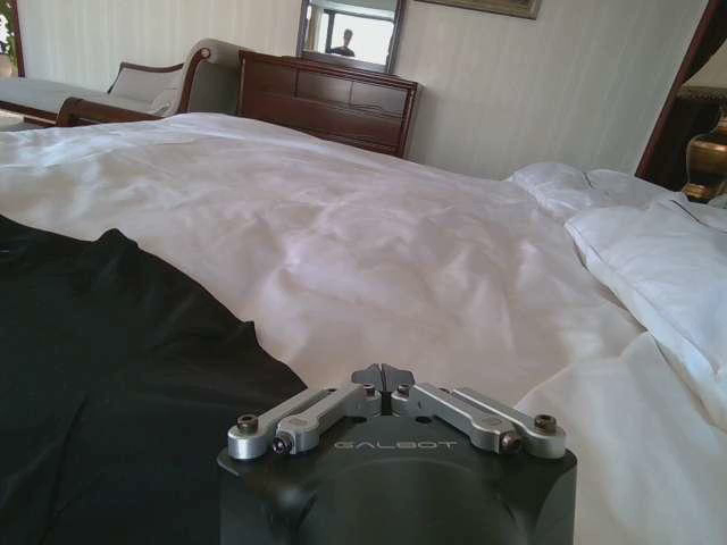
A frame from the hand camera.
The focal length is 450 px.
- more distant of the T-shirt at [103, 376] / the white bed at [375, 239]: The white bed
- farther item, the spot at [207, 144] vs the spot at [558, 58]: The spot at [558, 58]
- camera range to the spot at [701, 112]: 267.5 centimeters
- distance from the T-shirt at [103, 376] to the white bed at [375, 239]: 35.7 centimeters
